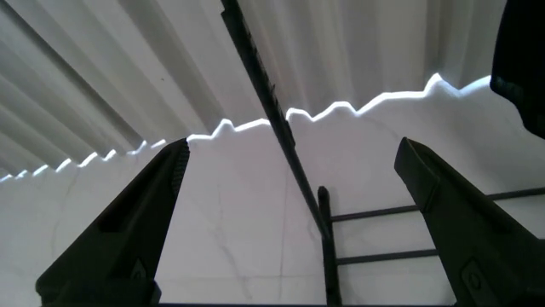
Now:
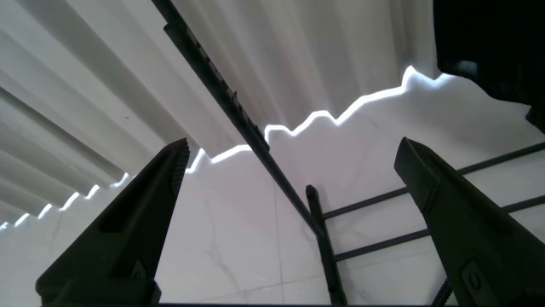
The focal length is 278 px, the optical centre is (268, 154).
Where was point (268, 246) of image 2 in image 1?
[273, 237]
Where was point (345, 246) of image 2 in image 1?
[349, 251]
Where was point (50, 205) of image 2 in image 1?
[69, 160]
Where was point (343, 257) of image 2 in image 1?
[345, 262]
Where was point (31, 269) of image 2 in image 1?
[44, 218]
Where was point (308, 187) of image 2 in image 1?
[321, 188]
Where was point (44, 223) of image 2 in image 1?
[60, 178]
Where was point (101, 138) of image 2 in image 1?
[128, 106]
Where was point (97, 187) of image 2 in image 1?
[114, 152]
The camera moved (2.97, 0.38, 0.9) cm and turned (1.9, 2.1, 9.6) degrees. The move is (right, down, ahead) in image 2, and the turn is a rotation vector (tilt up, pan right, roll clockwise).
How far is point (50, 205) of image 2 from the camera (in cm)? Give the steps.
In image 1: (69, 160)
Lens distortion: small
Corrected for the turn = (69, 160) rotated by (-1.9, -2.1, -9.6) degrees = (57, 205)
Parallax in x = 57 − 50 = 7 px, too small to triangulate
Depth ≈ 143.8 cm
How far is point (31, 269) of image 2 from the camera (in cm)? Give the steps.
In image 1: (44, 218)
Lens distortion: small
Corrected for the turn = (44, 218) rotated by (-1.9, -2.1, -9.6) degrees = (40, 269)
Parallax in x = 40 − 31 = 9 px, too small to triangulate
Depth ≈ 123.2 cm
